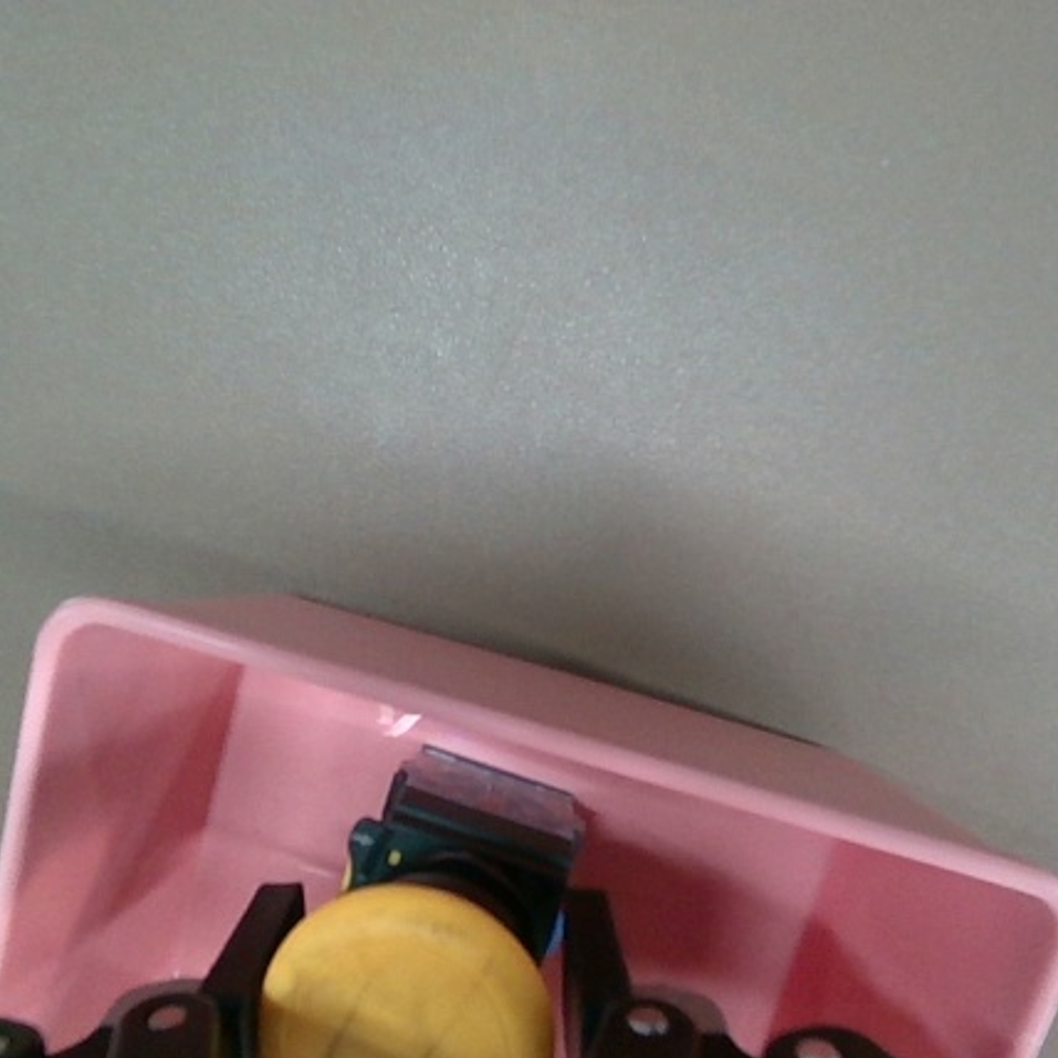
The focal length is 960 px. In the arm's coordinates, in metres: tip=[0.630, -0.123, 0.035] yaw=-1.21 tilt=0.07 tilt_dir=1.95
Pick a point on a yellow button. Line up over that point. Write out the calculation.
Yellow button: at (404, 1024)
Going straight down, the gripper lands at: (437, 945)
Error right in the image ≈ 0.001 m
Error up in the image ≈ 0.010 m (as if seen from straight overhead; perspective puts the point's pixel below the landing spot)
Image right, in the arm's axes = (cos(yaw), sin(yaw)) = (cos(-1.21), sin(-1.21)) = (0.353, -0.936)
Image up, in the arm's axes = (-sin(yaw), cos(yaw)) = (0.936, 0.353)
Move = error right × image right + error up × image up = 0.001 × (0.353, -0.936) + 0.010 × (0.936, 0.353) = (0.010, 0.003) m
New position = tip + move = (0.630, -0.123) + (0.010, 0.003) = (0.640, -0.120) m
Length of the move = √(0.010² + 0.003²) = 0.010 m
Lined up to begin with (within 0.02 m)? 0.010 < 0.02, so yes
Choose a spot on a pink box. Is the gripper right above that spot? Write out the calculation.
Pink box: at (206, 752)
Going straight down, the gripper lands at: (437, 945)
Error right in the image ≈ -0.050 m
Error up in the image ≈ 0.025 m
Image right, in the arm's axes = (cos(yaw), sin(yaw)) = (cos(-1.21), sin(-1.21)) = (0.353, -0.936)
Image up, in the arm's axes = (-sin(yaw), cos(yaw)) = (0.936, 0.353)
Move = error right × image right + error up × image up = -0.050 × (0.353, -0.936) + 0.025 × (0.936, 0.353) = (0.006, 0.056) m
New position = tip + move = (0.630, -0.123) + (0.006, 0.056) = (0.636, -0.067) m
Length of the move = √(0.006² + 0.056²) = 0.056 m
Lined up (within 0.02 m)? 0.056 ≥ 0.02, so no
